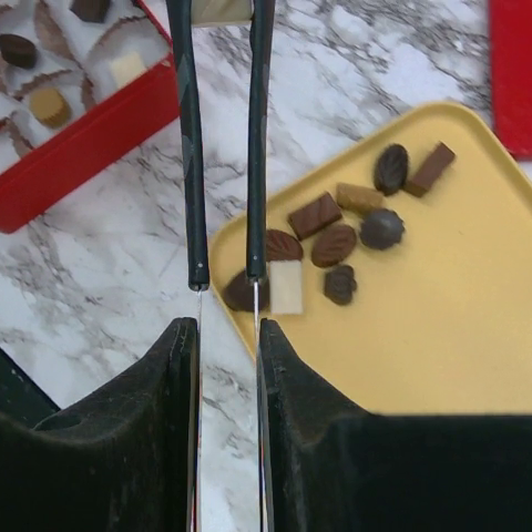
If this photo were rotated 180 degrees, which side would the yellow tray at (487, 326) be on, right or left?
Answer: left
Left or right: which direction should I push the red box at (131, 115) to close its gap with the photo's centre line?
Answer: right
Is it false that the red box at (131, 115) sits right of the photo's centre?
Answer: yes
